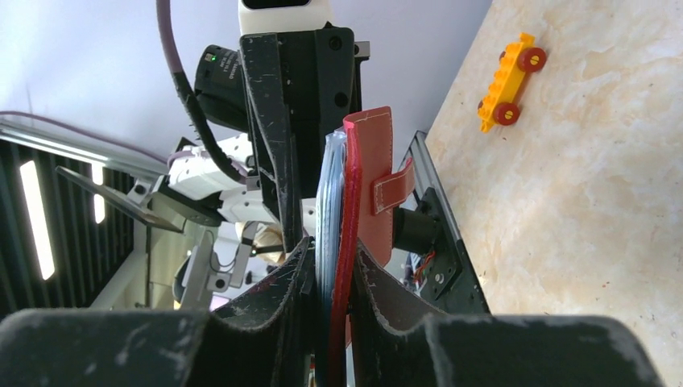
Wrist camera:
Out of pixel <225, 276> and pixel <465, 64>, which one is the farther away? -> Pixel <225, 276>
Let me know the depth of pixel <134, 113>. -> ~77 cm
Are the camera and pixel <470, 155> separated by more than 90 cm? (yes/no) -> No
How far is pixel <17, 149> from where the picture was taken? -> ~238 cm
Can you tell me whether pixel <459, 22> or pixel <114, 220> is closer to the camera? -> Pixel <459, 22>
Find the distance between pixel <465, 64> and pixel <459, 22>. -> ~9 cm
Roughly how far is pixel <470, 155> from pixel <134, 113> in the actual scene? -> ~71 cm
What is the true 3D distance from pixel <114, 220> to pixel <225, 276>? -> ~367 cm
